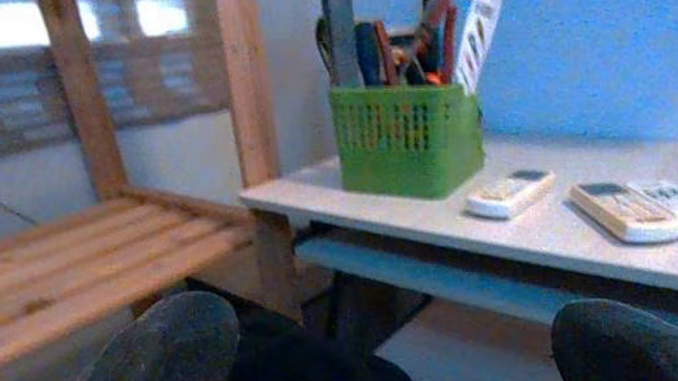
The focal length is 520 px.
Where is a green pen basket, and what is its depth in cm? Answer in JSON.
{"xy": [408, 142], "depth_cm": 55.2}
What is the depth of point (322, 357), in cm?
51.2
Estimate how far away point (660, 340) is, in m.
0.075
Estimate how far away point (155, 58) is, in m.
0.951
